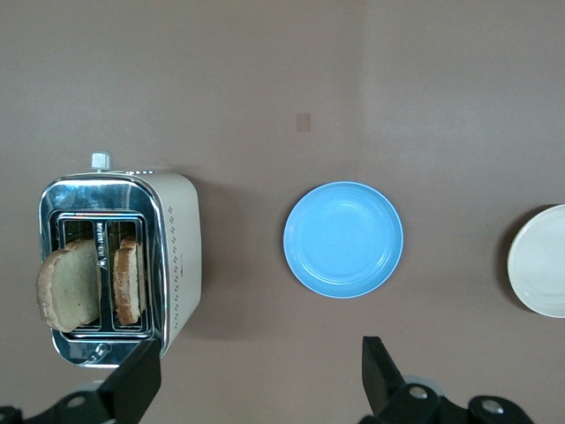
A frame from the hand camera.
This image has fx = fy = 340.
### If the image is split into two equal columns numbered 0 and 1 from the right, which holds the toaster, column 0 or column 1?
Column 1.

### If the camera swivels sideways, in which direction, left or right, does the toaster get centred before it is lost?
Left.

